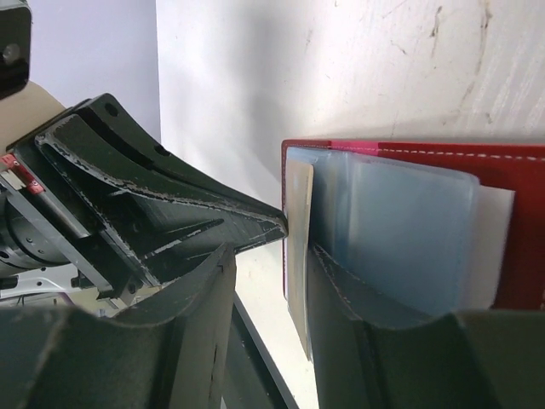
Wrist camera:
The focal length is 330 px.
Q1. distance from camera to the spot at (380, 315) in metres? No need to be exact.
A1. 0.07 m

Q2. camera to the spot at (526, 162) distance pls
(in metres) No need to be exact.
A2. 0.08 m

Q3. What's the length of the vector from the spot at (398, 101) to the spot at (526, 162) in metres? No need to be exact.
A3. 0.05 m

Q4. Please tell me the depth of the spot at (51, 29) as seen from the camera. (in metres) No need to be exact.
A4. 0.58 m

